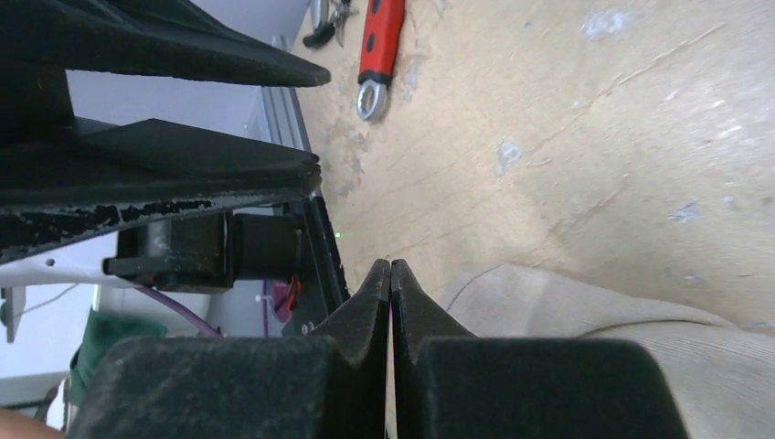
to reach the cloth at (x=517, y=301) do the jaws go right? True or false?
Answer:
true
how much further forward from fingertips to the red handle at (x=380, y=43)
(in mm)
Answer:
200 millimeters
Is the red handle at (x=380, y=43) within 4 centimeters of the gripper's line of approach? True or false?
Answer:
true
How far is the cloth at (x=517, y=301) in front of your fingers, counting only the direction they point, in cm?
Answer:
0.9 centimeters
